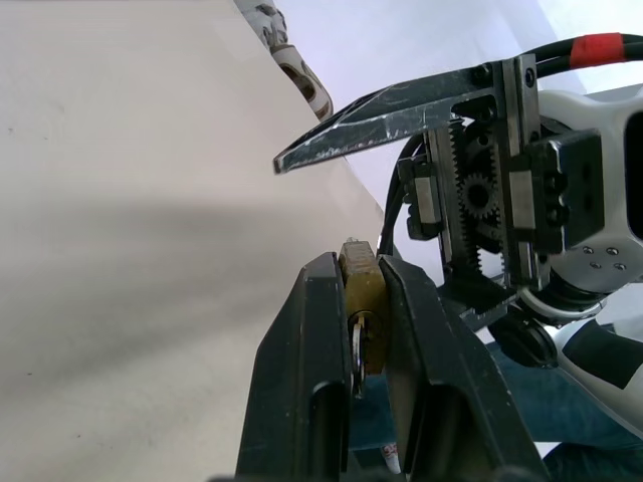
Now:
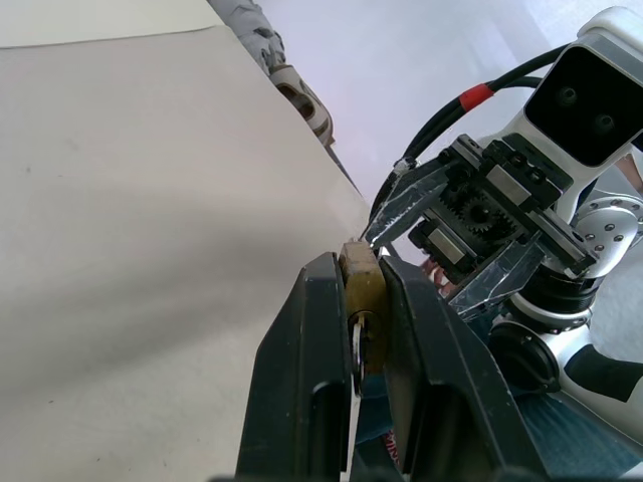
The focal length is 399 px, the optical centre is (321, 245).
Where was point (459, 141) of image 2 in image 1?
moved
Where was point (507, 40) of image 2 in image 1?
[514, 31]
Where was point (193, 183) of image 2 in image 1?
[187, 157]
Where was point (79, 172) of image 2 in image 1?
[68, 137]
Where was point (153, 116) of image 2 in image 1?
[148, 86]
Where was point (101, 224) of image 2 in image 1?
[90, 192]
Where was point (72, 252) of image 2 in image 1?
[58, 220]
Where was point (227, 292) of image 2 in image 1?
[218, 270]
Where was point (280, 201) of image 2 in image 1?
[277, 181]
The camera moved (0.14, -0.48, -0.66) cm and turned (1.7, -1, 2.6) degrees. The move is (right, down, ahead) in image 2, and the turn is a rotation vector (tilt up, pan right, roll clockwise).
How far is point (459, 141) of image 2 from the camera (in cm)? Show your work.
In image 1: it moved, so can't triangulate
Estimated depth ≈ 17.5 cm
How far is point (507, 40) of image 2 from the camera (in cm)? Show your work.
In image 1: (514, 31)
Lens distortion: small
With the camera's turn undone = (514, 31) rotated by (-1.7, 1, -2.6) degrees = (510, 36)
Parallax in y = 36 − 40 = -4 px, too small to triangulate
Estimated depth ≈ 76.4 cm
